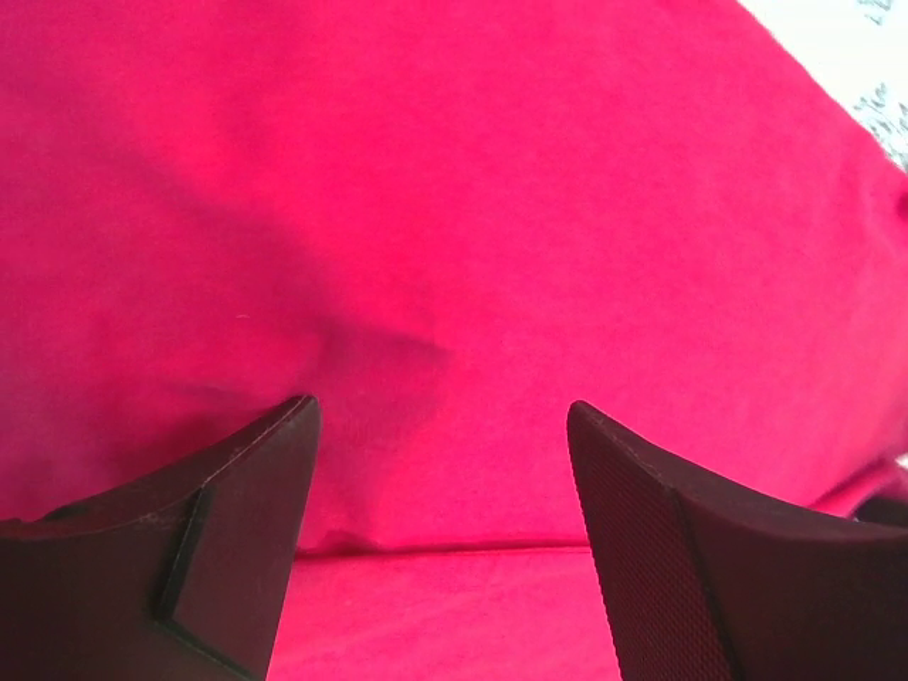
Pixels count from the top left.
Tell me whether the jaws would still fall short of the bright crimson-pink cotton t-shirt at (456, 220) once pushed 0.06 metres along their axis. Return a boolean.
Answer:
false
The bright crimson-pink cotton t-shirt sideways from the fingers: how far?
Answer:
The sideways correction needed to align the end effector with the bright crimson-pink cotton t-shirt is 0.005 metres right.
